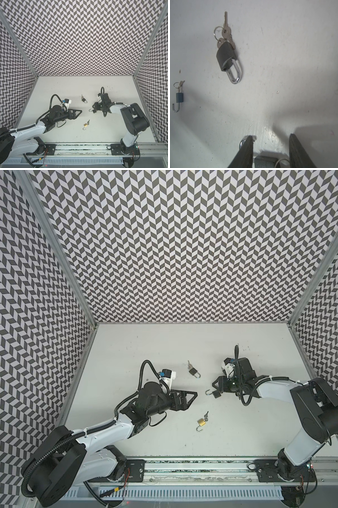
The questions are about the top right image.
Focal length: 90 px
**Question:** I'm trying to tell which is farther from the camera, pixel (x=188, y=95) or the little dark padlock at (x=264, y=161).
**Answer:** pixel (x=188, y=95)

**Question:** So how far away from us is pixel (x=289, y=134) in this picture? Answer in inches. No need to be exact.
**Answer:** 4

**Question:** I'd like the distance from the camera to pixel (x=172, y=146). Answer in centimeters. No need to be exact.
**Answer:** 32

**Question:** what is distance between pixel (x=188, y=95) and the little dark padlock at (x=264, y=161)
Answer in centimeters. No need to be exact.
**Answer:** 24

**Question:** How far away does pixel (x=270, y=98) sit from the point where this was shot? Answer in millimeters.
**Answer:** 107

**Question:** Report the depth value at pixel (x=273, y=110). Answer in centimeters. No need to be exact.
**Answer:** 10

